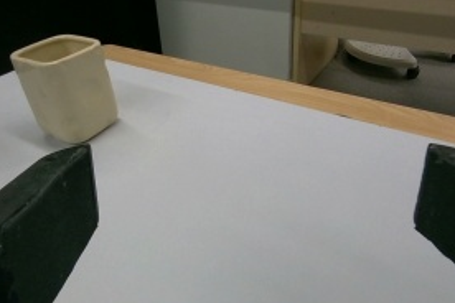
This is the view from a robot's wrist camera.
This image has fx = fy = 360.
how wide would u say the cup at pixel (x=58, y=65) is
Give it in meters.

Approximately 0.094 meters.

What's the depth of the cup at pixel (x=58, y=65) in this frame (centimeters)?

Approximately 36.7 centimeters.

